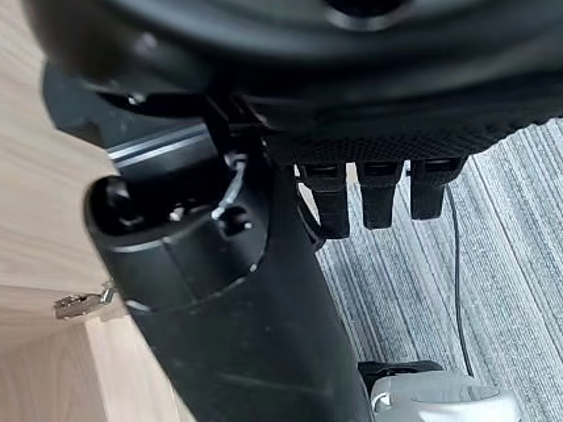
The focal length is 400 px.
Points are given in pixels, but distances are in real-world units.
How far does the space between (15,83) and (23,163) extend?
6.6 cm

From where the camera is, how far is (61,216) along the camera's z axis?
341 mm

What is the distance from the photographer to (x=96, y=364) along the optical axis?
593 millimetres

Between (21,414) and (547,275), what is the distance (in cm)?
80.2

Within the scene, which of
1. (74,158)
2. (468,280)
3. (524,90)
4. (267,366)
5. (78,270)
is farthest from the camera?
(468,280)

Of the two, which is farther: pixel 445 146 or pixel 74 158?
pixel 74 158

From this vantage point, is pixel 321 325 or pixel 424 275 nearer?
pixel 321 325

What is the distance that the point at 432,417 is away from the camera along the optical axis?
239mm

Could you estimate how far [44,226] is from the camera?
344 millimetres

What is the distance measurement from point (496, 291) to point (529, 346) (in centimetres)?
8.9

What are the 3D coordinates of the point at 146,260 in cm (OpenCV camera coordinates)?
(-1.9, 0.7, 5.9)

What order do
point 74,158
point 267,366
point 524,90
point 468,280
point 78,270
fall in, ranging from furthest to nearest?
point 468,280 → point 78,270 → point 74,158 → point 267,366 → point 524,90

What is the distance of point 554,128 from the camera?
1.854 ft

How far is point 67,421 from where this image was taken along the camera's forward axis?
584 mm

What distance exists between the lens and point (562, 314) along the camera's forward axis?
498 millimetres

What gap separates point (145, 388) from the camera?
57.0 centimetres

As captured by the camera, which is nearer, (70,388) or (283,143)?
(283,143)

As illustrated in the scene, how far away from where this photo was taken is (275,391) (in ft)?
0.23

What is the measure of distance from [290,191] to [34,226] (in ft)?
1.08

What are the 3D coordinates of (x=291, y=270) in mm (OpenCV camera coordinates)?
(2, 10, 67)

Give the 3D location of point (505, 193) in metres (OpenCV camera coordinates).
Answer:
(0.335, -0.027, 0.564)

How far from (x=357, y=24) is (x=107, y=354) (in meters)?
0.65

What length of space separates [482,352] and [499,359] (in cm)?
2.5
